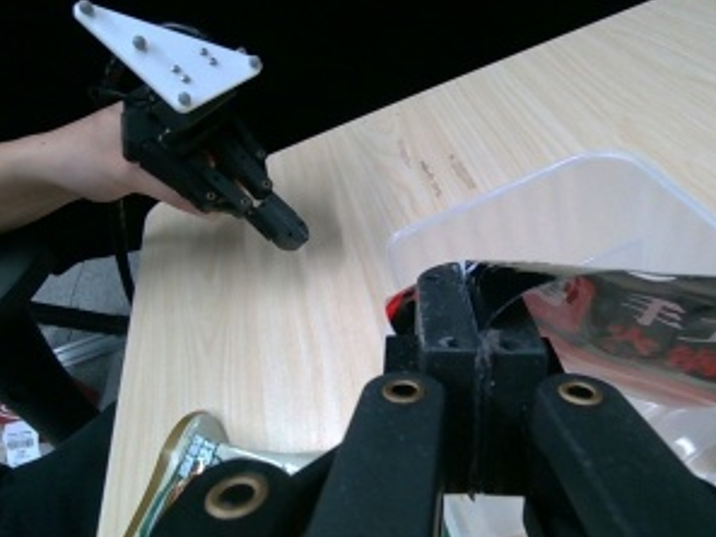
Query: Please report the distance between the lens and the spot at pixel (x=237, y=427). Reply in plain English.
Result: Roughly 324 mm from the viewpoint.
Query: what depth is the spot at pixel (x=623, y=186) at
Reply in plain English.
Result: Close to 237 mm.
Query: Please determine whether the spot at pixel (x=157, y=362) is closer to the camera than the spot at pixel (x=331, y=71). Yes or no?
Result: Yes
Query: How do the spot at pixel (x=155, y=266) and the spot at pixel (x=702, y=167) compare, which is closer to the camera? Reply in plain English.
Result: It's the spot at pixel (x=702, y=167).
Query: Please report the distance between the lens and the spot at pixel (x=242, y=152). Reply in plain English.
Result: Around 368 mm.
Query: Distance of the spot at pixel (x=242, y=152) relative to the spot at pixel (x=702, y=167)? Reply in plain English.
Result: It comes to 313 mm.
Query: I'm wondering how far the spot at pixel (x=237, y=427) is from the spot at pixel (x=155, y=266). Reply in plain English.
Result: I get 199 mm.
